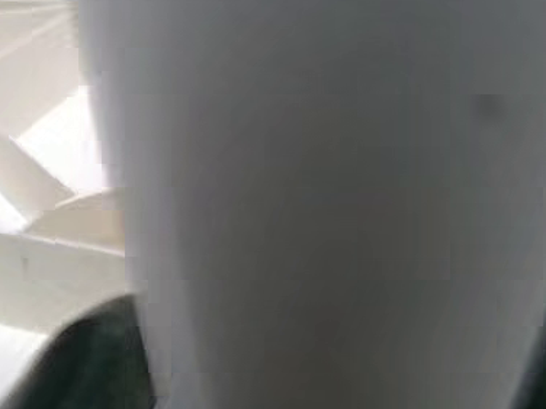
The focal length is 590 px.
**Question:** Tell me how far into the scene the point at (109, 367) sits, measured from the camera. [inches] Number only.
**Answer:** 2.6

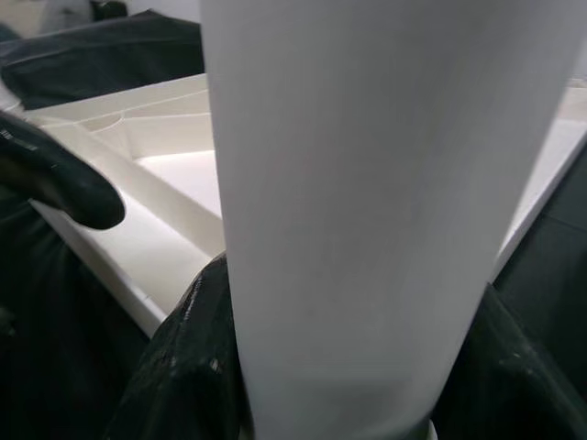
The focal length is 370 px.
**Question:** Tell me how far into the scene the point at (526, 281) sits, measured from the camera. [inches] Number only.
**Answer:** 7.1

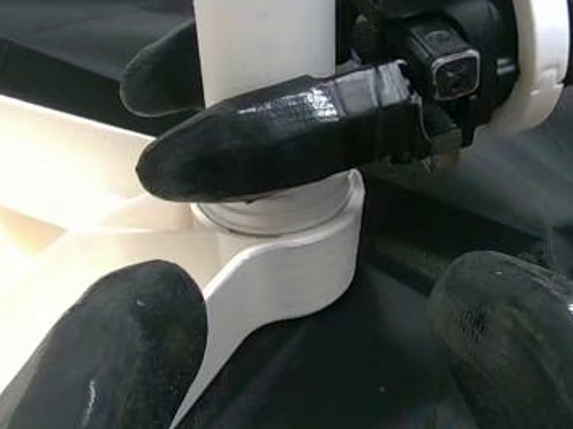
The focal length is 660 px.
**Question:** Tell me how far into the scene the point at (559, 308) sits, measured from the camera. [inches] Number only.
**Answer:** 2.9

